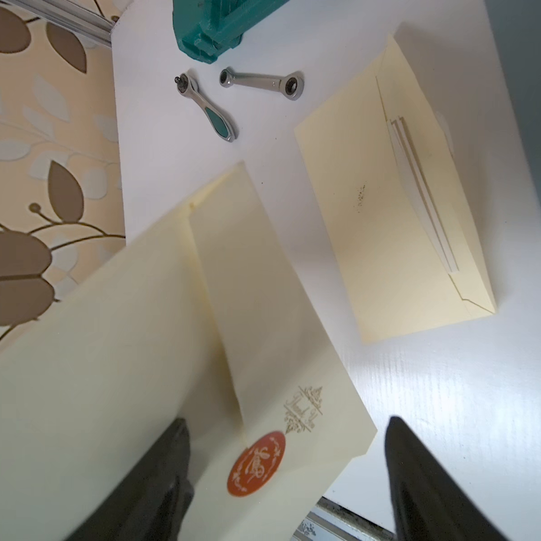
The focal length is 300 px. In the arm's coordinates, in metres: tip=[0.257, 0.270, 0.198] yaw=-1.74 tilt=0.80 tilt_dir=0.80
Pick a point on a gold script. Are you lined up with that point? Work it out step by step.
Gold script: pixel (304, 410)
Where the gripper would land if it went straight down: (442, 326)
Offset right in the picture ≈ -0.019 m
Offset up in the picture ≈ -0.011 m
Picture right, in the arm's axes = (cos(yaw), sin(yaw)) = (cos(-1.74), sin(-1.74)) = (-0.168, -0.986)
Picture up, in the arm's axes = (-sin(yaw), cos(yaw)) = (0.986, -0.168)
Move = offset right · picture right + offset up · picture up = -0.019 · (-0.168, -0.986) + (-0.011) · (0.986, -0.168) = (-0.008, 0.021) m
Target = tip + move = (0.257, 0.270) + (-0.008, 0.021) = (0.249, 0.291) m
Length of the move = √((-0.008)² + 0.021²) = 0.022 m
Lined up (within 0.02 m)? 0.022 ≥ 0.02, so no
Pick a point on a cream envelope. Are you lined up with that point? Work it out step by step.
Cream envelope: pixel (53, 397)
Where the gripper would land if it went straight down: (442, 326)
Offset right in the picture ≈ -0.036 m
Offset up in the picture ≈ 0.019 m, ignoring height (the point only appears below the landing spot because of the viewpoint)
Picture right, in the arm's axes = (cos(yaw), sin(yaw)) = (cos(-1.74), sin(-1.74)) = (-0.168, -0.986)
Picture up, in the arm's axes = (-sin(yaw), cos(yaw)) = (0.986, -0.168)
Move = offset right · picture right + offset up · picture up = -0.036 · (-0.168, -0.986) + 0.019 · (0.986, -0.168) = (0.025, 0.032) m
Target = tip + move = (0.257, 0.270) + (0.025, 0.032) = (0.282, 0.302) m
Length of the move = √(0.025² + 0.032²) = 0.041 m
Lined up (within 0.02 m)? 0.041 ≥ 0.02, so no
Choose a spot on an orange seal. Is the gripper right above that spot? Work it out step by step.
Orange seal: pixel (257, 463)
Where the gripper would land if it went straight down: (442, 326)
Offset right in the picture ≈ -0.025 m
Offset up in the picture ≈ -0.025 m
Picture right, in the arm's axes = (cos(yaw), sin(yaw)) = (cos(-1.74), sin(-1.74)) = (-0.168, -0.986)
Picture up, in the arm's axes = (-sin(yaw), cos(yaw)) = (0.986, -0.168)
Move = offset right · picture right + offset up · picture up = -0.025 · (-0.168, -0.986) + (-0.025) · (0.986, -0.168) = (-0.020, 0.029) m
Target = tip + move = (0.257, 0.270) + (-0.020, 0.029) = (0.237, 0.299) m
Length of the move = √((-0.020)² + 0.029²) = 0.035 m
Lined up (within 0.02 m)? 0.035 ≥ 0.02, so no
